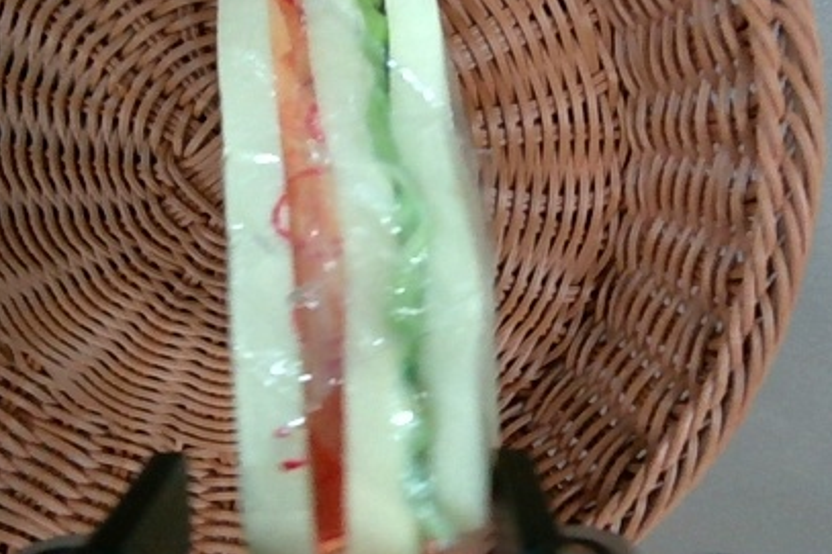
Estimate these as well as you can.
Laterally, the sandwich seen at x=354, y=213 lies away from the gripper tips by 0.4 cm left.
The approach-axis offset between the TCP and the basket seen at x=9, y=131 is 8.2 cm.
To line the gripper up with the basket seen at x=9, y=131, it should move 11.5 cm left and 6.7 cm up.
